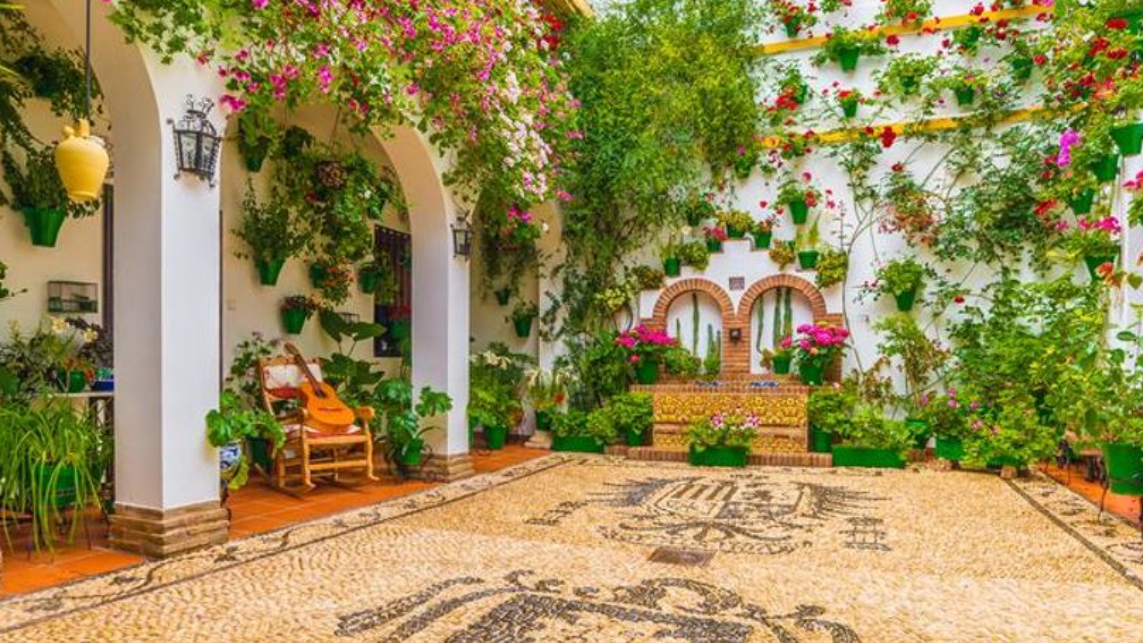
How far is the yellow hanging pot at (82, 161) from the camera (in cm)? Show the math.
Edges: (82, 119), (82, 203)
Physical size: about 34.1 cm
Apparent size = 203 - 119 = 84 px
Focal length: about 870 px
Depth = focal length * physical size / apparent size = 870 * 34.1 / 84 = 353.2 cm
